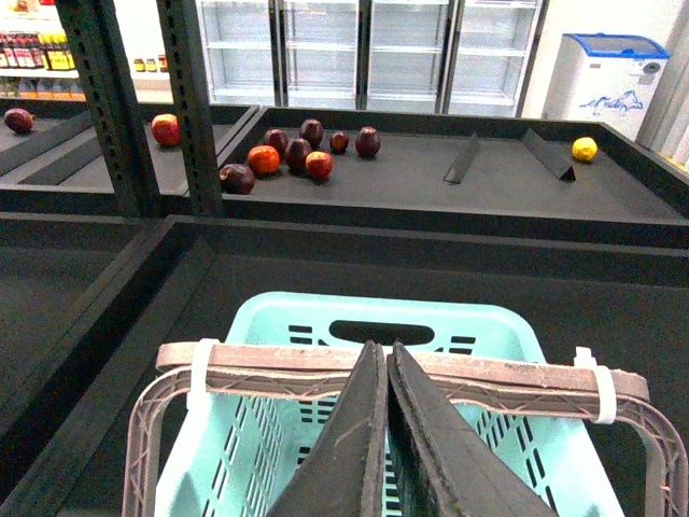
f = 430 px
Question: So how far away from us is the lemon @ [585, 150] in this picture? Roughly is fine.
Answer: I'd say 129 centimetres.

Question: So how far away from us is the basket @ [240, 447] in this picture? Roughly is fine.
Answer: I'd say 36 centimetres.

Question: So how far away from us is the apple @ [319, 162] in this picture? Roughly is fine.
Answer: I'd say 113 centimetres.

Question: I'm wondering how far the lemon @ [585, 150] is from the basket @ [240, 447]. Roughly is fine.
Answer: The distance is about 133 centimetres.

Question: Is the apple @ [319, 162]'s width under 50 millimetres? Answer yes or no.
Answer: No

